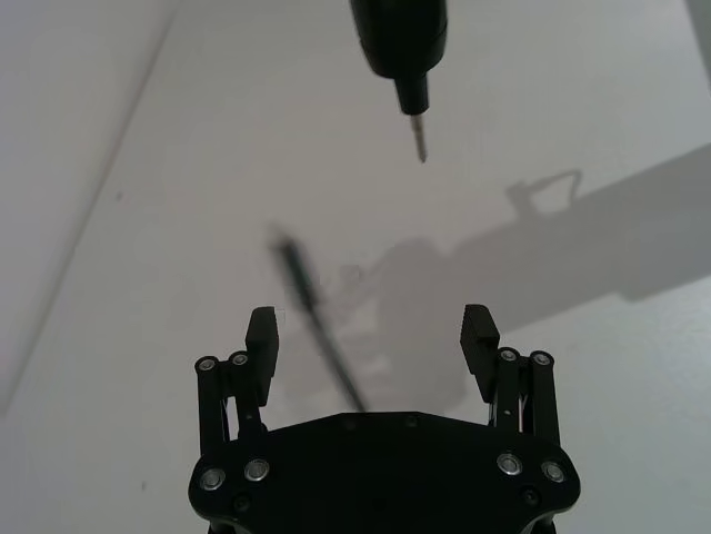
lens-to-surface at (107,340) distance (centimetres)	37.3
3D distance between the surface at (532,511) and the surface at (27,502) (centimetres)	38.3
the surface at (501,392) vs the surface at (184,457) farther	surface at (184,457)
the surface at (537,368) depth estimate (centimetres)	14.3
